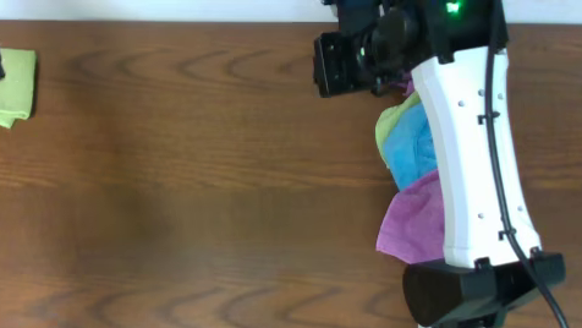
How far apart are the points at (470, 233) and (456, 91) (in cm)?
11.7
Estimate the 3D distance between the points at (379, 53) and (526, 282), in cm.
25.6
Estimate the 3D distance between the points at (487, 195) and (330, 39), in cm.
25.7
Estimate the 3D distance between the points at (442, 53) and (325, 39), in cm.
18.5
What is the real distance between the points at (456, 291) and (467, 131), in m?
0.132
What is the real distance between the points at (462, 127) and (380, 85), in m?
0.200
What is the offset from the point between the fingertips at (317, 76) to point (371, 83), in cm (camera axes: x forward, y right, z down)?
-8.7, 4.5, 3.1
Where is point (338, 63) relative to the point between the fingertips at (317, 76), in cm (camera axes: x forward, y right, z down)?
-10.2, 0.4, 1.1
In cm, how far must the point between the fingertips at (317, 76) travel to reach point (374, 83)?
10.3
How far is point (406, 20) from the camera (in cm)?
46.0
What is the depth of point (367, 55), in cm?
57.4
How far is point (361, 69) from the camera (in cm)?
59.4
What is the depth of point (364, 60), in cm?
58.0
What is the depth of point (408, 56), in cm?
49.1
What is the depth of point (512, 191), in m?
0.458
